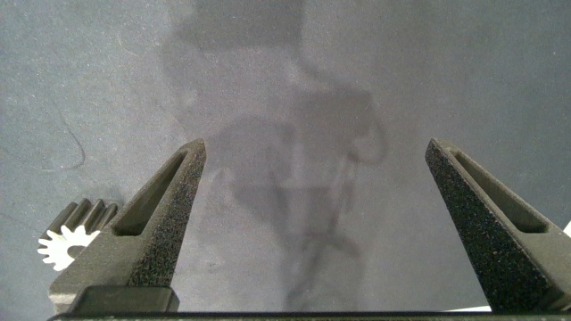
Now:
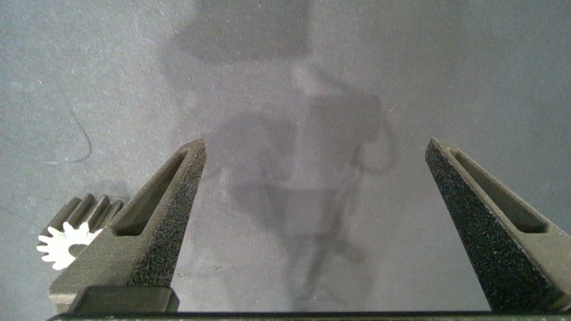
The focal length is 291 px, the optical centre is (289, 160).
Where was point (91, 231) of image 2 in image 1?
[87, 233]
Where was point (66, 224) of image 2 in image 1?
[64, 227]
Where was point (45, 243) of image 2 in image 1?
[45, 246]
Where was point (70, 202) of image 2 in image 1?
[67, 207]
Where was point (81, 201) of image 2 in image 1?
[78, 205]
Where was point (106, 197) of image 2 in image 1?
[101, 201]
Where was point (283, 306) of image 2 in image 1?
[277, 300]
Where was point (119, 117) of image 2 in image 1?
[109, 125]
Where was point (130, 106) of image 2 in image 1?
[119, 115]
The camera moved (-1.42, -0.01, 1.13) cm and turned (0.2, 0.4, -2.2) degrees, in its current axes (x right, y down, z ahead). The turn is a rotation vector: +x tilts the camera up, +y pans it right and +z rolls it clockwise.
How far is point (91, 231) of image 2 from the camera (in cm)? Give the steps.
Match in image 1: (87, 233)
Lens distortion: small
With the camera's turn undone = (87, 233) rotated by (-0.2, -0.4, 2.2) degrees = (81, 227)
Shift in x = 81 - 91 = -10 px
Pixels from centre = 81 - 289 = -208 px
Depth = (focal length * move right - pixels from centre * move ahead) / shift = (291 * (-1.42) - (-208) * 1.13) / (-10) = (-413.22 - (-235.04)) / (-10) = -178.18 / (-10) = 17.8 cm
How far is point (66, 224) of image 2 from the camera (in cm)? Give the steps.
Match in image 1: (64, 227)
Lens distortion: small
With the camera's turn undone = (64, 227) rotated by (-0.2, -0.4, 2.2) degrees = (58, 220)
Shift in x = 58 - 66 = -8 px, too small to triangulate
Depth: about 17.7 cm
